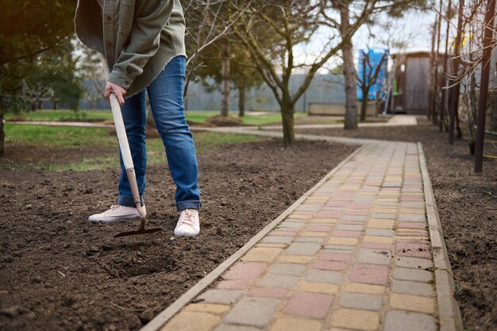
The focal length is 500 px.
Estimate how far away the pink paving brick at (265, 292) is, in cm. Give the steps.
Opposite edges: (249, 290), (287, 294)
Physical size ≈ 16.3 cm
Size in the image = √((287 - 249)² + (294 - 290)²) = 38 px
Depth = focal length × physical size / size in the image = 500 × 16.3 / 38 = 214.5 cm
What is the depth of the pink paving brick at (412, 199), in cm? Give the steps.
Opposite edges: (400, 198), (423, 199)
Physical size ≈ 18.7 cm
Size in the image = √((423 - 400)² + (199 - 198)²) = 23 px
Depth = focal length × physical size / size in the image = 500 × 18.7 / 23 = 406.5 cm
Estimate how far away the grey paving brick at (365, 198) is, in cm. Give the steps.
Opposite edges: (354, 198), (374, 198)
Physical size ≈ 17.1 cm
Size in the image = 374 - 354 = 20 px
Depth = focal length × physical size / size in the image = 500 × 17.1 / 20 = 427.5 cm
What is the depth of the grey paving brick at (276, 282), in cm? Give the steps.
Opposite edges: (260, 280), (296, 282)
Physical size ≈ 16.6 cm
Size in the image = √((296 - 260)² + (282 - 280)²) = 36 px
Depth = focal length × physical size / size in the image = 500 × 16.6 / 36 = 230.6 cm
